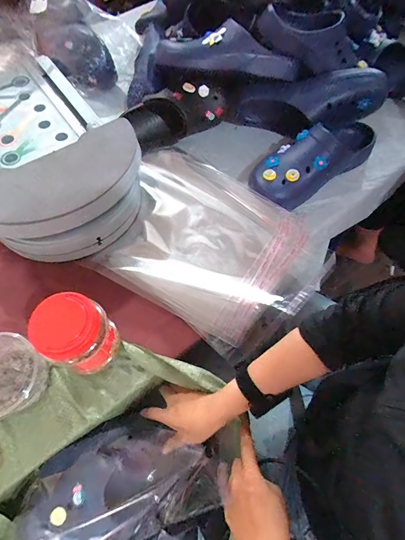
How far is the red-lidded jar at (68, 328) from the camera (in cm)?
46.4
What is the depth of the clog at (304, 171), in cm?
66.0
